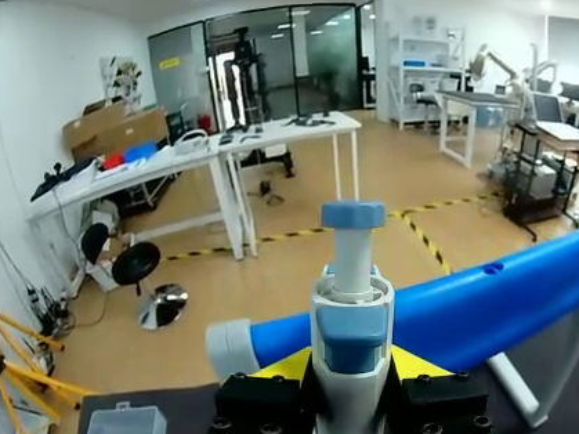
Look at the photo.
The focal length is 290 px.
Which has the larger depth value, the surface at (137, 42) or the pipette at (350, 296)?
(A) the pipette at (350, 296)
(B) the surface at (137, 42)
B
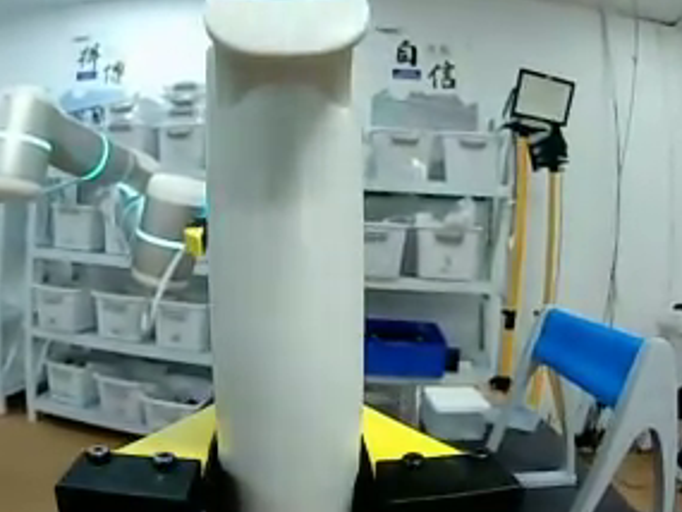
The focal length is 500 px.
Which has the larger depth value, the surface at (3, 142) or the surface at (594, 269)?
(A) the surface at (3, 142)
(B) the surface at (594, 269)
B
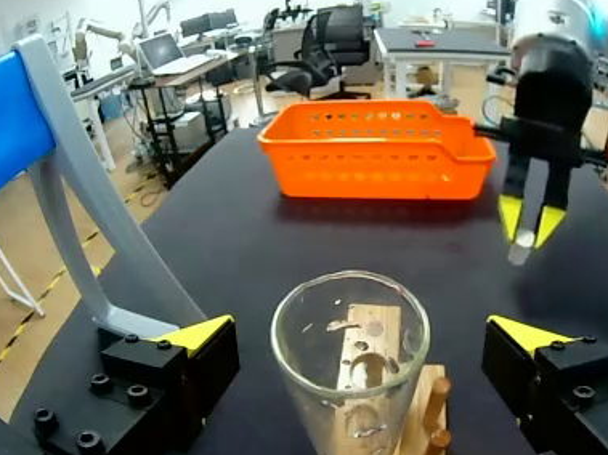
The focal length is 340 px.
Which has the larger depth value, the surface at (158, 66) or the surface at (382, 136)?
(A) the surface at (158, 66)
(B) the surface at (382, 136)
A
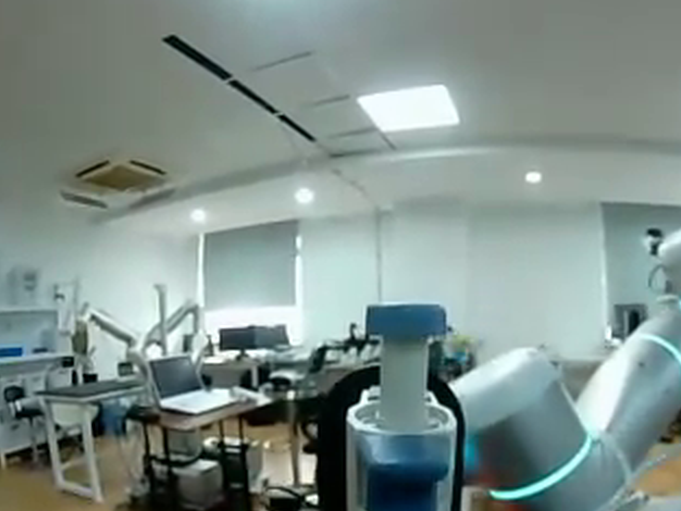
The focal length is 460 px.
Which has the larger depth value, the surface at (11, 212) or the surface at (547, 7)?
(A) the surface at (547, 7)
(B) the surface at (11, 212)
B
